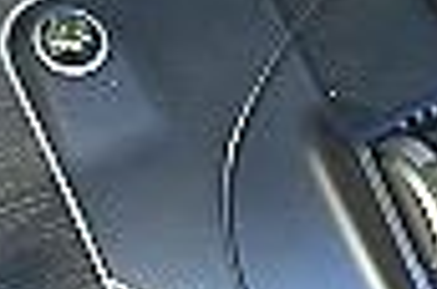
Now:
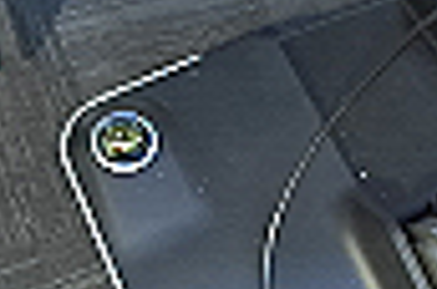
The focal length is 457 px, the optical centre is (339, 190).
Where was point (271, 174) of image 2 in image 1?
[234, 86]
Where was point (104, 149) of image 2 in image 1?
[48, 46]
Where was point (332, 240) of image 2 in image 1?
[296, 157]
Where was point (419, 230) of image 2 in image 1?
[384, 146]
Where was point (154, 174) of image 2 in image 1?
[105, 79]
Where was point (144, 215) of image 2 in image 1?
[95, 122]
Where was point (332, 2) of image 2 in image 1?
out of view
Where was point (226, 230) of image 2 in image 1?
[184, 142]
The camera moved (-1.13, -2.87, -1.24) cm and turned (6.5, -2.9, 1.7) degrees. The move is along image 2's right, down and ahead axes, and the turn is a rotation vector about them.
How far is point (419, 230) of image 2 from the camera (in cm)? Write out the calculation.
Match in image 1: (384, 146)
Lens distortion: small
Corrected for the turn = (384, 146) rotated by (-6.5, 2.9, -1.7) degrees = (407, 196)
Parallax in y = 196 - 230 = -34 px
Pixels from centre = 196 - 190 = 6 px
Depth = (focal length * move down - pixels from centre * move ahead) / parallax = (457 * (-2.87) - 6 * (-1.24)) / (-34) = (-1311.59 - (-7.44)) / (-34) = -1304.15 / (-34) = 38.4 cm
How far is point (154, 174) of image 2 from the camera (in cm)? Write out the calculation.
Match in image 1: (105, 79)
Lens distortion: small
Corrected for the turn = (105, 79) rotated by (-6.5, 2.9, -1.7) degrees = (135, 141)
Parallax in y = 141 - 174 = -33 px
Pixels from centre = 141 - 190 = -49 px
Depth = (focal length * move down - pixels from centre * move ahead) / parallax = (457 * (-2.87) - (-49) * (-1.24)) / (-33) = (-1311.59 - 60.76) / (-33) = -1372.35 / (-33) = 41.6 cm
